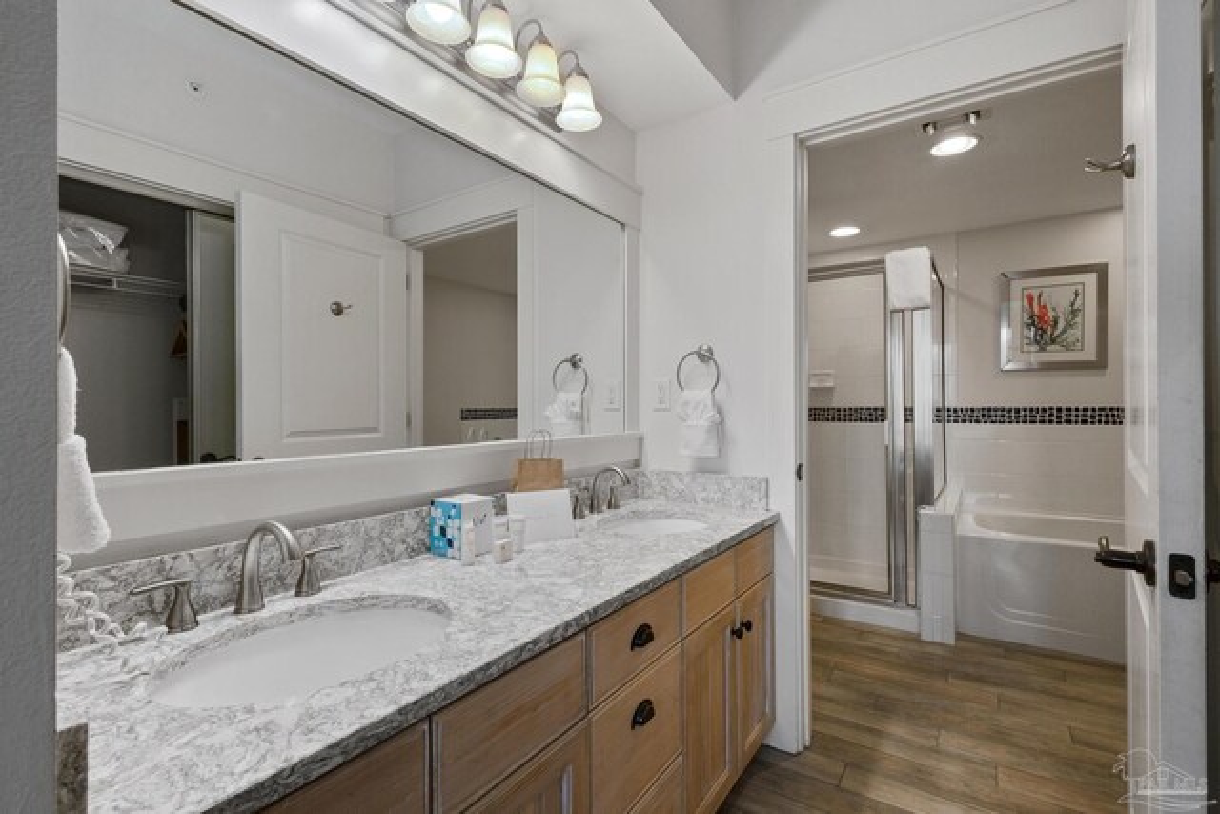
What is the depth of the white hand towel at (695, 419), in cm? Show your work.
Opposite edges: (695, 388), (704, 458)
Physical size: about 24.9 cm
Apparent size = sqrt((704 - 695)^2 + (458 - 388)^2) = 71 px
Focal length: about 570 px
Distance = focal length * physical size / apparent size = 570 * 24.9 / 71 = 199.9 cm
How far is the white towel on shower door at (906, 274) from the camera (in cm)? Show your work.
Opposite edges: (908, 247), (908, 309)
Physical size: about 31.5 cm
Apparent size = 309 - 247 = 62 px
Distance = focal length * physical size / apparent size = 570 * 31.5 / 62 = 289.6 cm
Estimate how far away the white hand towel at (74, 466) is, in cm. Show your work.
Opposite edges: (65, 347), (63, 555)
Physical size: about 20.5 cm
Apparent size = sqrt((65 - 63)^2 + (555 - 347)^2) = 208 px
Distance = focal length * physical size / apparent size = 570 * 20.5 / 208 = 56.2 cm
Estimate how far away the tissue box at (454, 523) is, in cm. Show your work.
Opposite edges: (428, 526), (492, 526)
Physical size: about 15.0 cm
Apparent size = 492 - 428 = 64 px
Distance = focal length * physical size / apparent size = 570 * 15.0 / 64 = 133.6 cm
